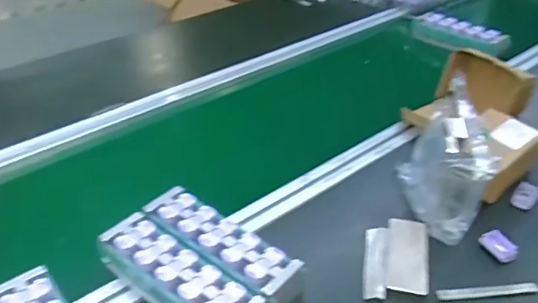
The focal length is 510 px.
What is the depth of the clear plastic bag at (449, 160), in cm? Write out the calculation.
Edges: (462, 76), (450, 245)
Real span ≈ 20.5 cm
Span in the image = √((462 − 450)² + (245 − 76)²) = 169 px
Distance from the camera = focal length × real span / span in the image = 510 × 20.5 / 169 = 61.9 cm
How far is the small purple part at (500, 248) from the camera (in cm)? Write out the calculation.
Edges: (484, 233), (514, 259)
Real span ≈ 4.6 cm
Span in the image = √((514 − 484)² + (259 − 233)²) = 40 px
Distance from the camera = focal length × real span / span in the image = 510 × 4.6 / 40 = 58.6 cm
